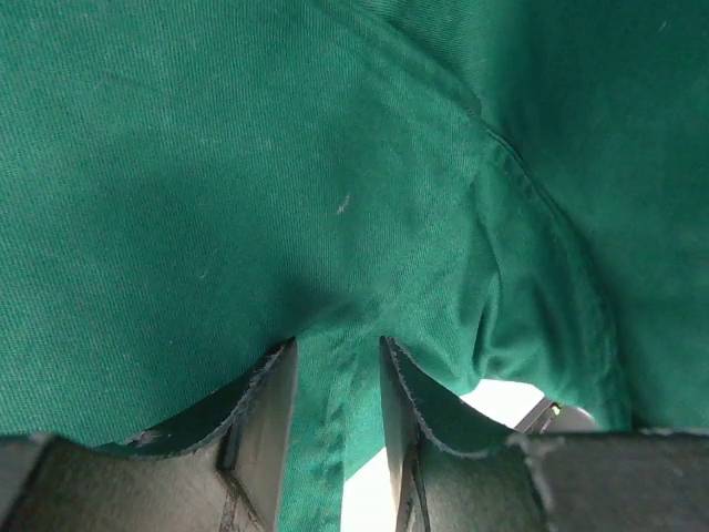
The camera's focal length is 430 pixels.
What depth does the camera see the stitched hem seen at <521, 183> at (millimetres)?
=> It's roughly 177 millimetres from the lens.
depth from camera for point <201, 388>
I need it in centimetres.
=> 12.9 centimetres or so.
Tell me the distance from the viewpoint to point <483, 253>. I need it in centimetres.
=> The depth is 18.7 centimetres.
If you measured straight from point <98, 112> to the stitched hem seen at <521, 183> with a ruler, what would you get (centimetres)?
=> ~14.9 centimetres
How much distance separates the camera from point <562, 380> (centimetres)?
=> 20.5 centimetres from the camera.
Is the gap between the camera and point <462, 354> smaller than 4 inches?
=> No.
